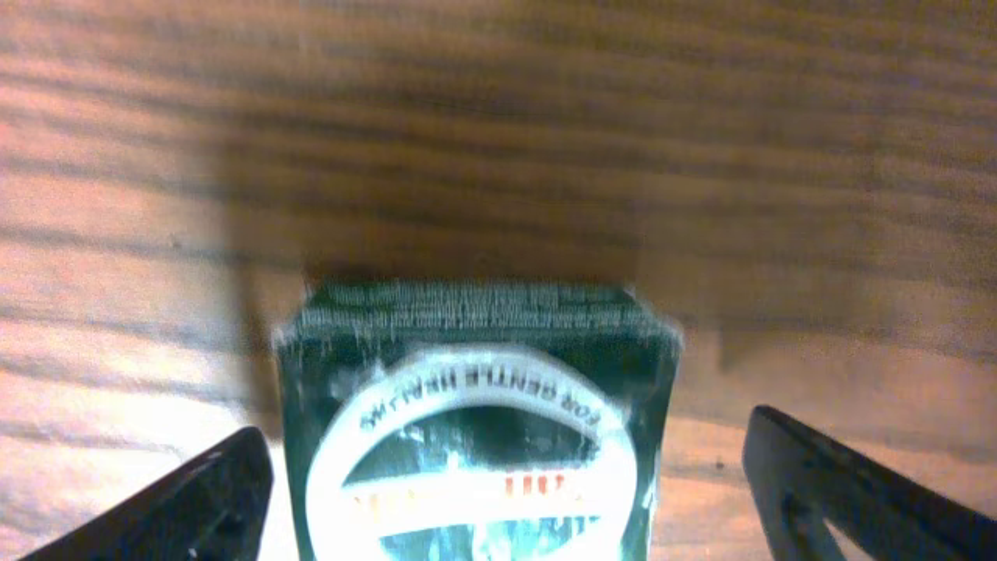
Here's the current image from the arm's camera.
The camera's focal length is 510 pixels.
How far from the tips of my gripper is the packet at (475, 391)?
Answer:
0.7 in
